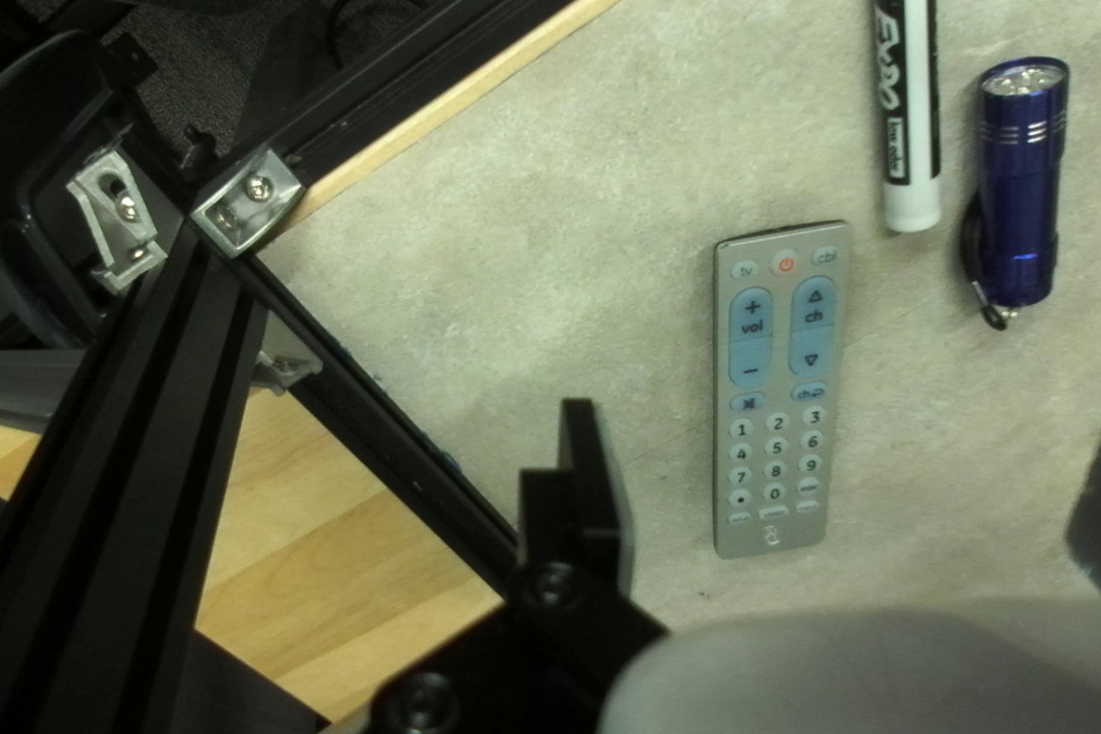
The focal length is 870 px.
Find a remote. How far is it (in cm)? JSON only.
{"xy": [780, 267], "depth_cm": 30.8}
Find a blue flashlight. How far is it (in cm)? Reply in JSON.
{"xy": [1009, 224], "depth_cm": 30.6}
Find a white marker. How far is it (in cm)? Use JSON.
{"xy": [917, 1], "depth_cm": 26.1}
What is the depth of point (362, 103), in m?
0.284
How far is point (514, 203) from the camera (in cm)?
30.4
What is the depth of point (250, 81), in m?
1.125
